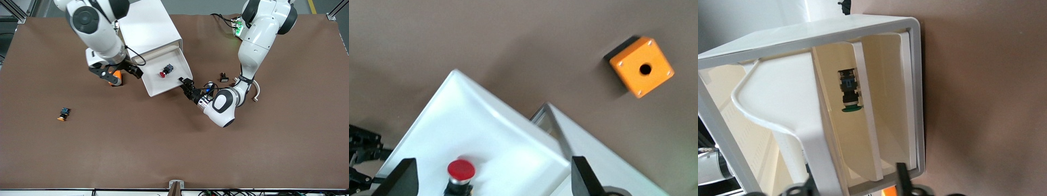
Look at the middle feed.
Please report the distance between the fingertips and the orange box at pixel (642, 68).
36.9 cm
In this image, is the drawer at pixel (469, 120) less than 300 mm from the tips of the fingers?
Yes
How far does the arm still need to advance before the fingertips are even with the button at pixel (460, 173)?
17.4 cm
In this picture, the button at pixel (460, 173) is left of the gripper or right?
Left
